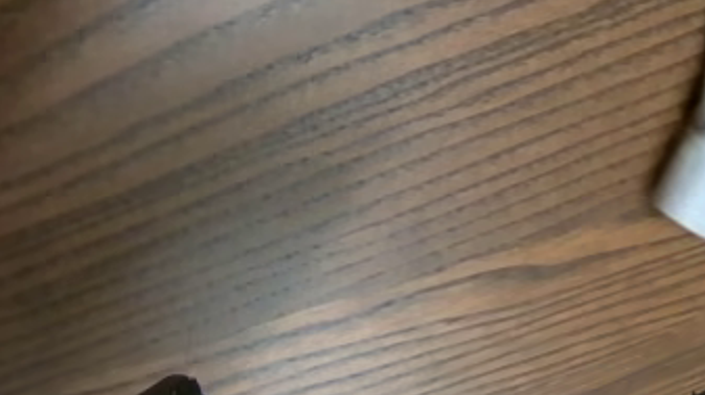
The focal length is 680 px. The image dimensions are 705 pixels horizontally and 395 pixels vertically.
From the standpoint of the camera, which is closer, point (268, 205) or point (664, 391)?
point (268, 205)

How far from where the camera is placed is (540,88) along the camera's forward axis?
211 millimetres

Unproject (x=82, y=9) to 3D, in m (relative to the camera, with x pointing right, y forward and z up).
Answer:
(-0.063, 0.170, 0.045)

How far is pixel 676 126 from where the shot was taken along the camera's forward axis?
0.756 ft

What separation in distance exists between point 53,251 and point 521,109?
13.9cm

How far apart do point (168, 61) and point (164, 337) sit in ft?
0.261

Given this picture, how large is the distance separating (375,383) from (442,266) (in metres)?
0.046

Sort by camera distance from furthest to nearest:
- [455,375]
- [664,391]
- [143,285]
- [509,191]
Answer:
[664,391] → [455,375] → [509,191] → [143,285]

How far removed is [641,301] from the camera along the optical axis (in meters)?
0.254

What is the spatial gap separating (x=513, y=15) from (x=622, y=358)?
14.8 cm

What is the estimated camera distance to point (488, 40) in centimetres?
20.0

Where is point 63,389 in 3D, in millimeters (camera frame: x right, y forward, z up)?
(-79, 203, -53)

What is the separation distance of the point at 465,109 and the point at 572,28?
0.142 feet

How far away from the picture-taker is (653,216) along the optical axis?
0.242m

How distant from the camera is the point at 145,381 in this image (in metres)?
0.209

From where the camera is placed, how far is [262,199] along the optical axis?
19.9 centimetres

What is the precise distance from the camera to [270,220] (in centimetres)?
20.2

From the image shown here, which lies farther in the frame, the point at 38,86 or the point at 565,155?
the point at 565,155

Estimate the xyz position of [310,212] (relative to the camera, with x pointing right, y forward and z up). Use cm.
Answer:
(-1.1, 20.4, -0.4)

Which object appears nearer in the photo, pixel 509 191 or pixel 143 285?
pixel 143 285

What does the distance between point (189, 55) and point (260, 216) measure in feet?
0.161

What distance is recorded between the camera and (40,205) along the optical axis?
184 mm

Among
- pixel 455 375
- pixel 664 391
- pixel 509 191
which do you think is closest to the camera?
pixel 509 191
